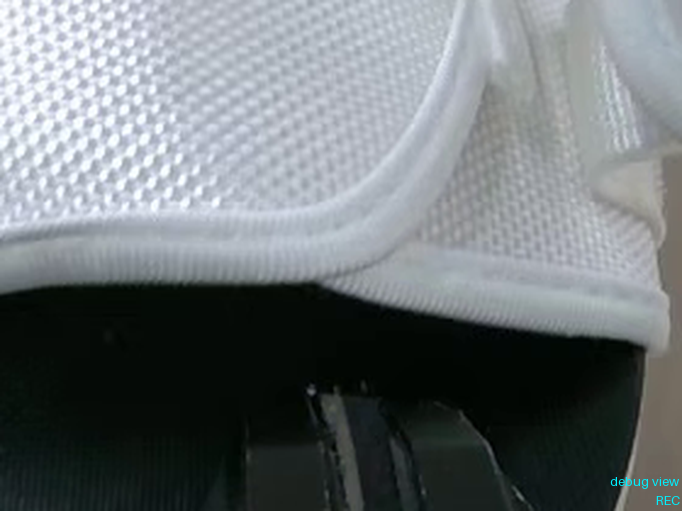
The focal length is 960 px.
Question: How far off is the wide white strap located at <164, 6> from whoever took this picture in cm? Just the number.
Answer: 8.3

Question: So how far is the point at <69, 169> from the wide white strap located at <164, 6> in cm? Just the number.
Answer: 1.7

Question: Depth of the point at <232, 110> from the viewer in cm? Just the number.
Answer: 8.2

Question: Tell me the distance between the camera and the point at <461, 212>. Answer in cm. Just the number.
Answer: 9.8

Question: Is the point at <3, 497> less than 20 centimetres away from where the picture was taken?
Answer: Yes.

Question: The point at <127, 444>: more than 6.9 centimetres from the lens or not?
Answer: Yes.

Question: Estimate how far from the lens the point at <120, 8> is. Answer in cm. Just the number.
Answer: 8.2

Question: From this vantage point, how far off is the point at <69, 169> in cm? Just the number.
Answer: 7.8

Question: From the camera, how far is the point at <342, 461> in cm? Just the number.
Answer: 7.2

